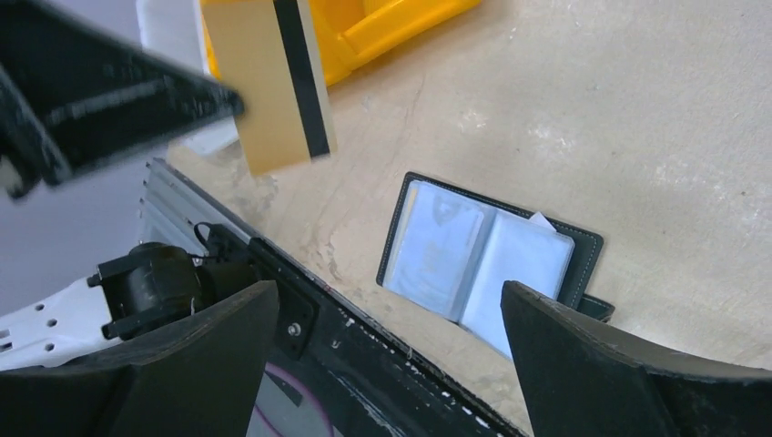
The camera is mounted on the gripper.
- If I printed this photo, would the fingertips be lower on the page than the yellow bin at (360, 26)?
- Yes.
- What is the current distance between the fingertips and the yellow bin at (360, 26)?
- Roughly 0.233m.
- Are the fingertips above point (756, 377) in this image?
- Yes.
